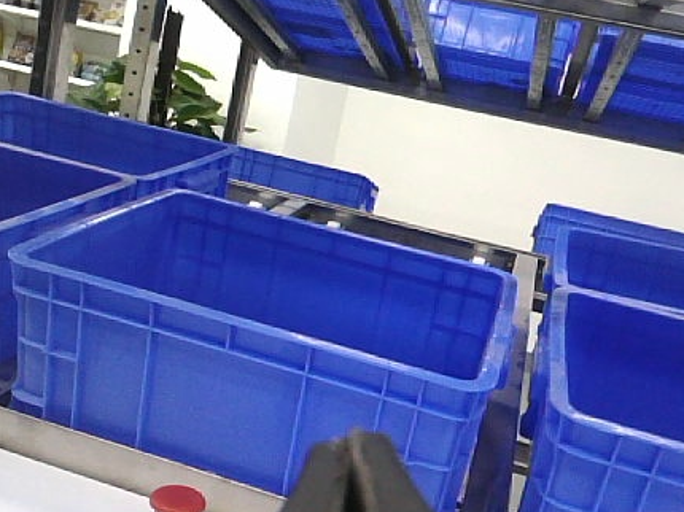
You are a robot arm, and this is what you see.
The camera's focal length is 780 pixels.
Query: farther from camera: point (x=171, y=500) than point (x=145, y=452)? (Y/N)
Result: N
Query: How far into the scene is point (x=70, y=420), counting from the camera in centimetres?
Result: ~70.1 cm
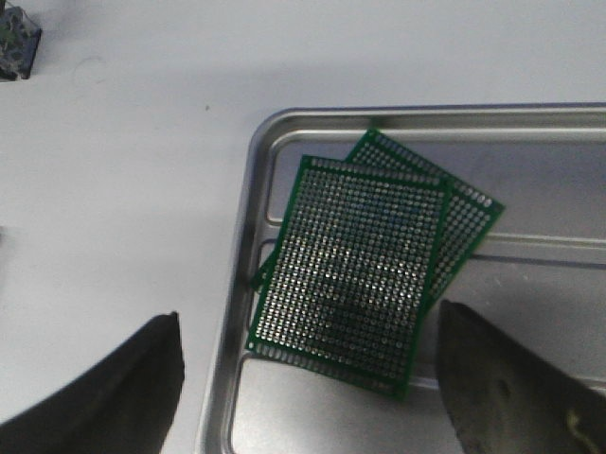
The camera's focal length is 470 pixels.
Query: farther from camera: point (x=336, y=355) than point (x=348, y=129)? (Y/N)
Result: N
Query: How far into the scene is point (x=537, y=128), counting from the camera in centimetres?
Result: ~17.4 cm
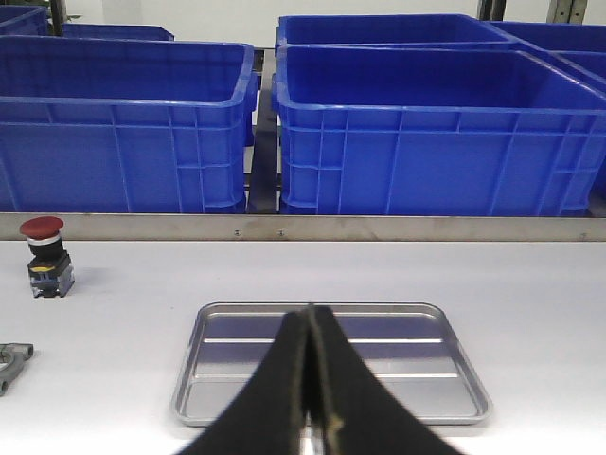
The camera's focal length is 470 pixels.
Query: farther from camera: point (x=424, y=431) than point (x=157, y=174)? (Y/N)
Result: N
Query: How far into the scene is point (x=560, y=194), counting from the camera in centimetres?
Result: ~60.6 cm
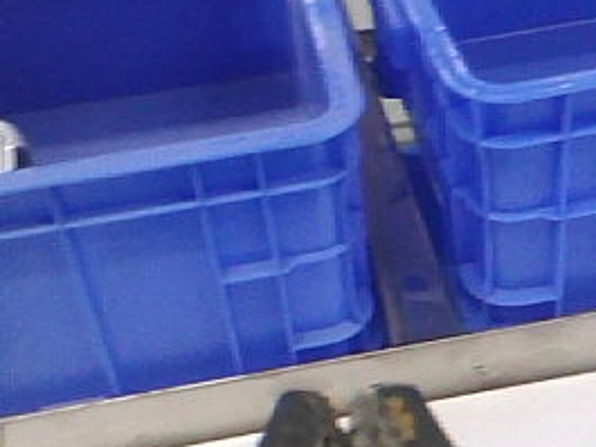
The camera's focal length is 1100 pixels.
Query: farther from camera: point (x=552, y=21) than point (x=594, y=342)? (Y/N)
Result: Y
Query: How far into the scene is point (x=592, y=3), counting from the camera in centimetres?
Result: ~81.5 cm
